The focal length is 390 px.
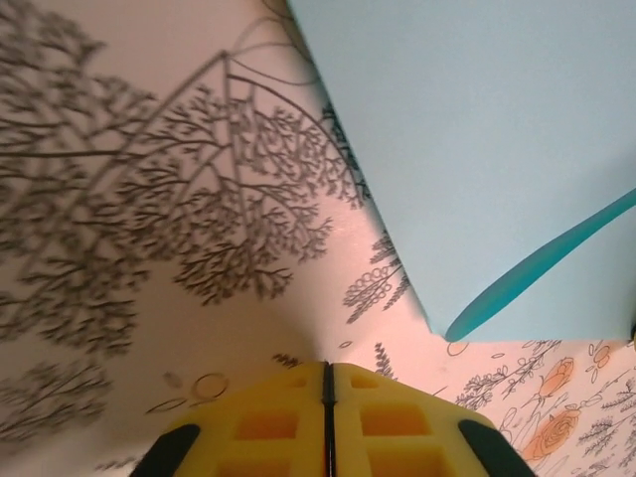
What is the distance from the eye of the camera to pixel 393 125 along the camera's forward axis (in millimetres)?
80

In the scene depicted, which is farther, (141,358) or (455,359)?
(455,359)

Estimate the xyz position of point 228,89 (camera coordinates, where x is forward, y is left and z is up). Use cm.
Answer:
(6.5, 1.6, 2.5)

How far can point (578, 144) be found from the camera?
0.10 meters

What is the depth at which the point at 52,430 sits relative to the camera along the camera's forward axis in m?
0.07

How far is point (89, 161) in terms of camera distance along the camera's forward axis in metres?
0.06

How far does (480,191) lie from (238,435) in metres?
0.08

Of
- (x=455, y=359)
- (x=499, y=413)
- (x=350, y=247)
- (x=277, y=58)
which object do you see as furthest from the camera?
(x=499, y=413)

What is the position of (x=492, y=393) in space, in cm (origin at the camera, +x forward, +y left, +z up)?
(13.6, -6.0, -5.4)

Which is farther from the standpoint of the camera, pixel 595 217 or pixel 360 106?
pixel 595 217

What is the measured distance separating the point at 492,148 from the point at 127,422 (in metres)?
0.10

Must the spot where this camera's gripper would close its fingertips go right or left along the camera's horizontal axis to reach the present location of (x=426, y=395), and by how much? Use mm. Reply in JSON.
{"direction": "right", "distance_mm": 18}

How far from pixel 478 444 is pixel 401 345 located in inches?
1.99

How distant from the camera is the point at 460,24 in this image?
7.8cm

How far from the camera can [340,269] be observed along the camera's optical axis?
0.291ft

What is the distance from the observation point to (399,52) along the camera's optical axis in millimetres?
75

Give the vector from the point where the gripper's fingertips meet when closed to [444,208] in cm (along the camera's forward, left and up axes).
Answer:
(0.1, -2.8, 4.2)

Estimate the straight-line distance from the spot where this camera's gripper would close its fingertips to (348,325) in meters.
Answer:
0.01

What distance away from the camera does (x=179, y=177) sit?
0.07 meters

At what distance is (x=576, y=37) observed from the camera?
91 millimetres

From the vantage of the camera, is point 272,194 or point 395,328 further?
point 395,328

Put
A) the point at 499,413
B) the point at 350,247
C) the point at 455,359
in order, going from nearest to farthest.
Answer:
the point at 350,247 < the point at 455,359 < the point at 499,413

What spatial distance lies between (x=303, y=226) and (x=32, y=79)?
0.05 m

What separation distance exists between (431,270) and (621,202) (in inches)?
2.95

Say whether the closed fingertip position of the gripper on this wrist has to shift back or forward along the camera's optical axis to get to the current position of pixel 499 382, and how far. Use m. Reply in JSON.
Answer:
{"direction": "forward", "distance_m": 0.041}

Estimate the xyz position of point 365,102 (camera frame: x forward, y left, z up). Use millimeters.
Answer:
(76, -9, 27)

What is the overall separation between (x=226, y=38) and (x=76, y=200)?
3.6 centimetres
